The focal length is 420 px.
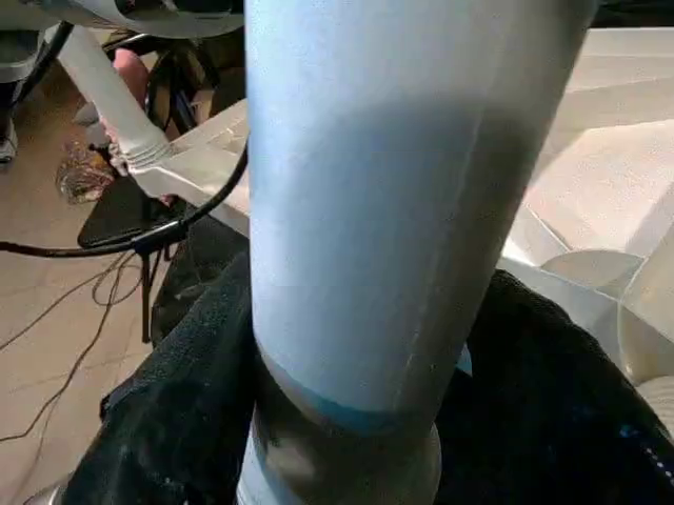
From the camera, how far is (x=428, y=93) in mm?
42

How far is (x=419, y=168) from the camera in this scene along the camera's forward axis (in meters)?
0.046

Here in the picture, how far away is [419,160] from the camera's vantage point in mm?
46

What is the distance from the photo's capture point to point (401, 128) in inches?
1.74
